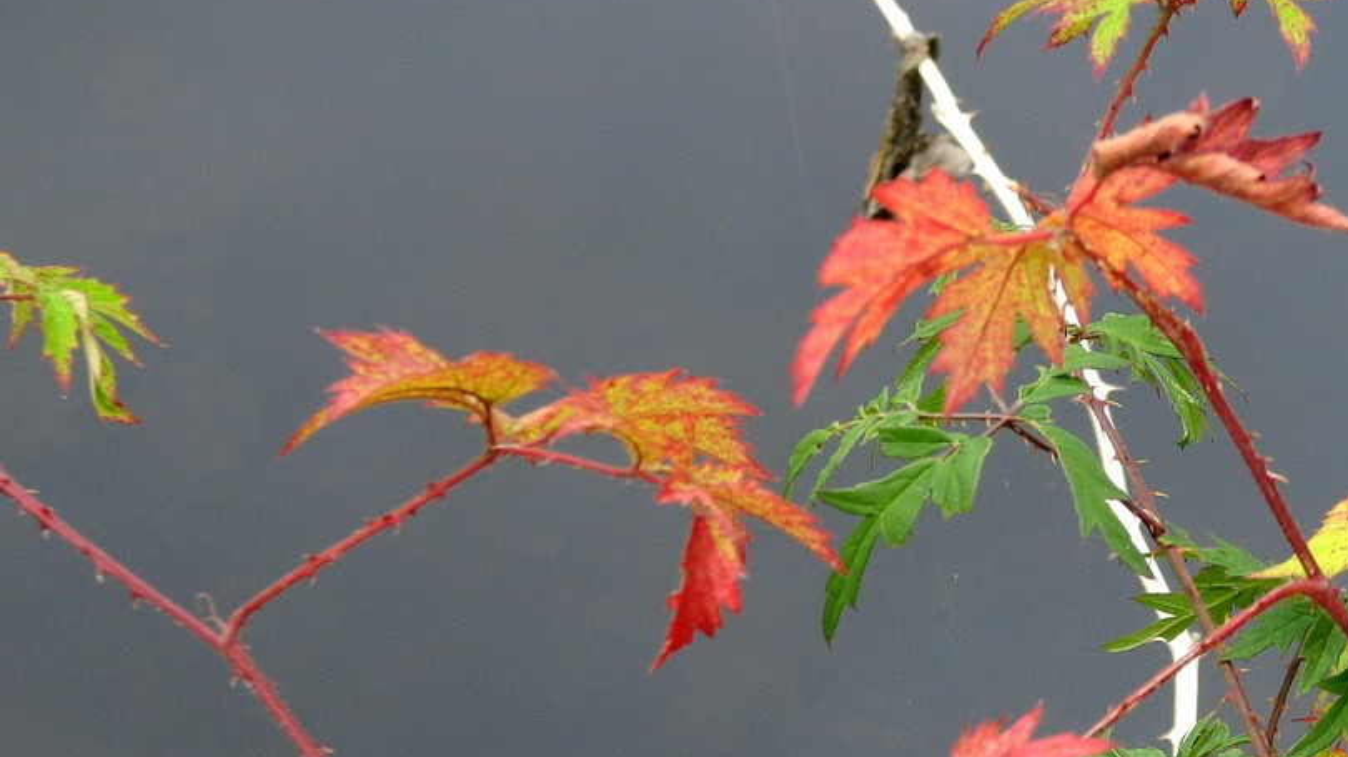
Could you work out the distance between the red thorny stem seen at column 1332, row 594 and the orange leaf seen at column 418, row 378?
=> approx. 20.0 centimeters
